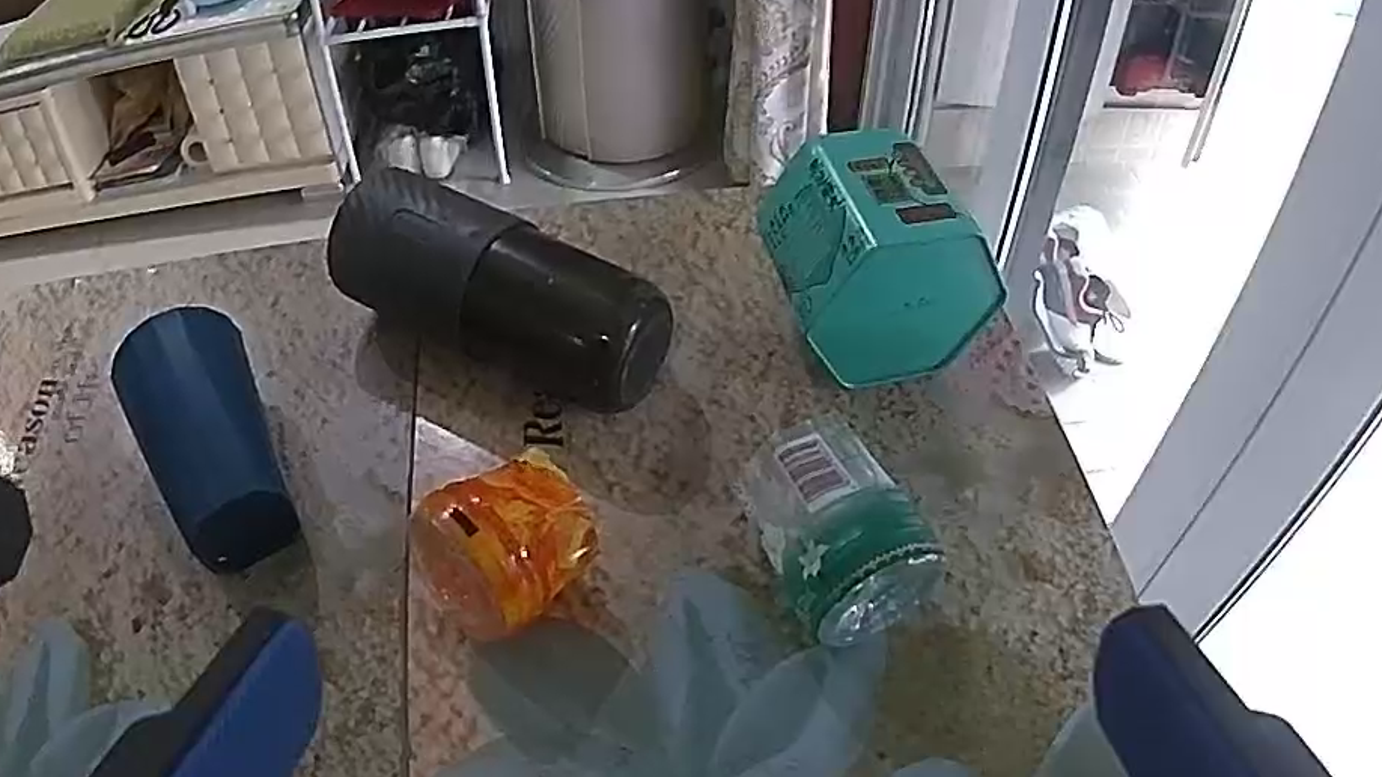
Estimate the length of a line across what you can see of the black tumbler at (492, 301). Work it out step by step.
Physical size ≈ 6.7 cm
Endpoints: (469, 352), (529, 224)
Apparent size = √((529 − 469)² + (352 − 224)²) = 141 px
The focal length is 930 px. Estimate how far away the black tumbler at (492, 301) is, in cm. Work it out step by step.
Depth = focal length × physical size ÷ apparent size = 930 × 6.7 ÷ 141 = 44.2 cm
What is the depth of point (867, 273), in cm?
40.5
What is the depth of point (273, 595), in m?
0.376
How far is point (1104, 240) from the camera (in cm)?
170.6
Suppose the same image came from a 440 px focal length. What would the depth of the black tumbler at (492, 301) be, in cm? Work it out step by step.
Depth = focal length × physical size ÷ apparent size = 440 × 6.7 ÷ 141 = 20.9 cm
